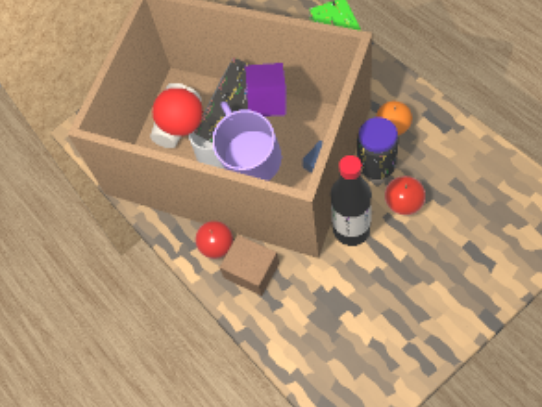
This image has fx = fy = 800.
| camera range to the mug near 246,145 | 1.3 m |
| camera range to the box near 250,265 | 1.3 m |
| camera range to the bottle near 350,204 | 1.2 m |
